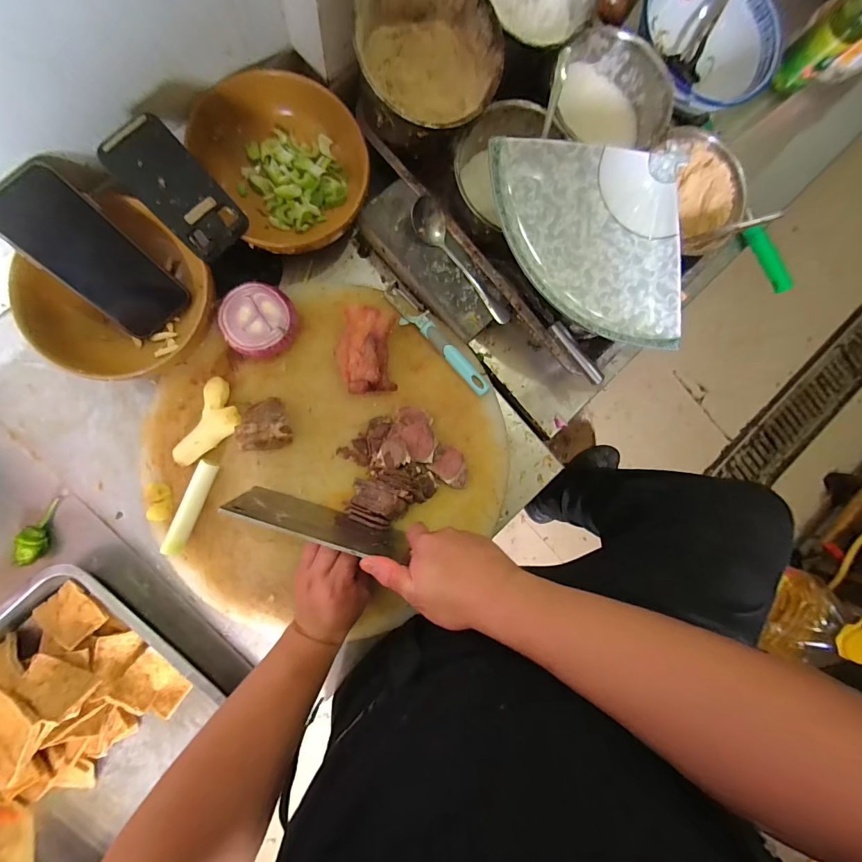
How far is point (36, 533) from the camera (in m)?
0.420
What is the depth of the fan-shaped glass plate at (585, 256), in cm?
43.5
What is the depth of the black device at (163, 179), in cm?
37.9
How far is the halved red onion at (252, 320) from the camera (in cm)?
44.4
